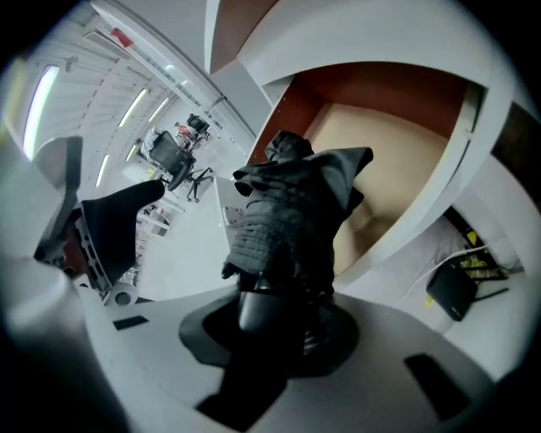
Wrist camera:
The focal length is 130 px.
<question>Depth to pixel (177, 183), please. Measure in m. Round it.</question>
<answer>about 1.45 m</answer>
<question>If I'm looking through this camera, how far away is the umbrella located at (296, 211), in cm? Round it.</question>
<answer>about 9 cm</answer>
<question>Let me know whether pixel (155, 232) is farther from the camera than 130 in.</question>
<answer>no</answer>
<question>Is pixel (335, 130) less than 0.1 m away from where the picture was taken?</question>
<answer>no</answer>
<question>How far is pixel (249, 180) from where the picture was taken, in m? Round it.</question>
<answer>about 0.10 m</answer>
